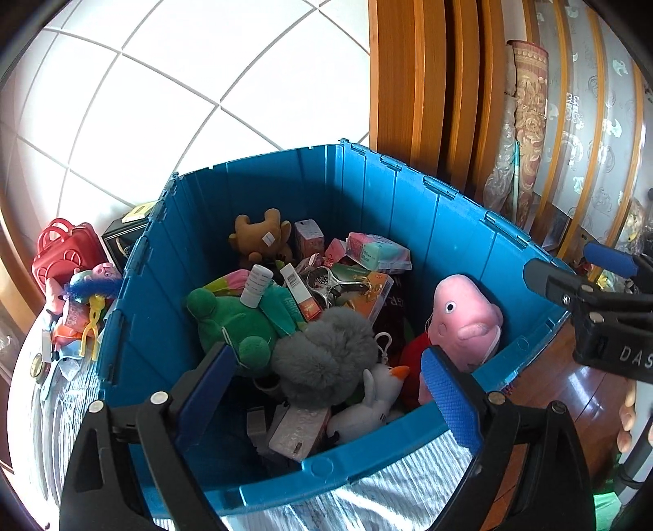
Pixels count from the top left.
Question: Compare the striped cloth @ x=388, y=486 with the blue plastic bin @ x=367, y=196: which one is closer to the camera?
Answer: the striped cloth

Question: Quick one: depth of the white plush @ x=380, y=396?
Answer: about 0.270 m

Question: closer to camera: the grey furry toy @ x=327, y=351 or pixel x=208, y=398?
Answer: pixel x=208, y=398

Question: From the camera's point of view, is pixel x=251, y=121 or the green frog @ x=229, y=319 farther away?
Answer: pixel x=251, y=121

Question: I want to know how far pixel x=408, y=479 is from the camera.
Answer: about 0.271 m

